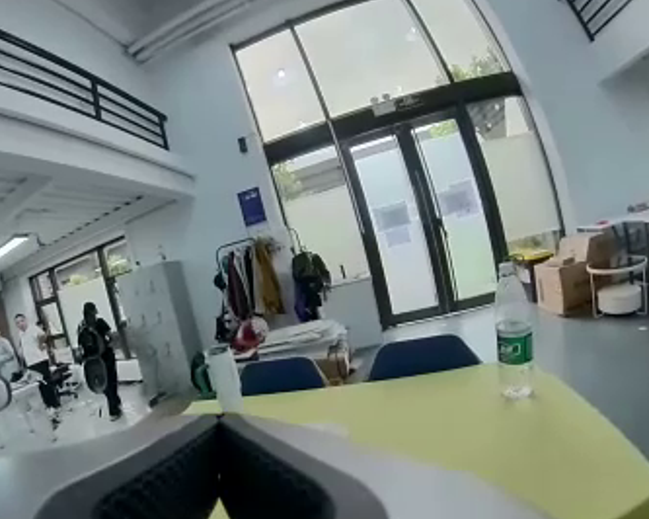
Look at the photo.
Q: How far does the surface at (419,168) lie from the point of view of this shot in meters? Reply in plain English.
A: Somewhere near 3.68 m.
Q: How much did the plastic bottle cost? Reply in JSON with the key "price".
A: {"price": "can't tell from the photo"}
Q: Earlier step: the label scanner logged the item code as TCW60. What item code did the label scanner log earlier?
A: The label scanner logged the item code TCW60.
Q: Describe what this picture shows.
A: A tilted view of a bright, high-ceilinged room with a bottle on a table, two chairs, tall glass doors, a rack of hanging clothes and a few people at the left.
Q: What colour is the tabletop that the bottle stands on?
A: Yellow-green
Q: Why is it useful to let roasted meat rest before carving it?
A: Resting helps the meat keep more of its juices when it is cut.
